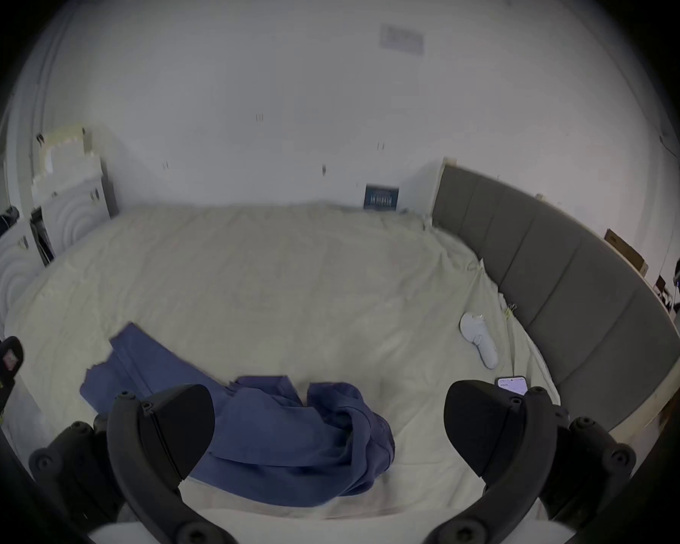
Does point 414,360 lie farther from the camera than point 390,189? -> No
Along the viewing direction, how far away is point 210,201, in centimeters? -> 107.7cm
Need to know if point 162,329 is further from the camera than point 270,234. -> No
Give the depth of point 213,264 relative to the camera. In centimeters, please. -> 50.8cm
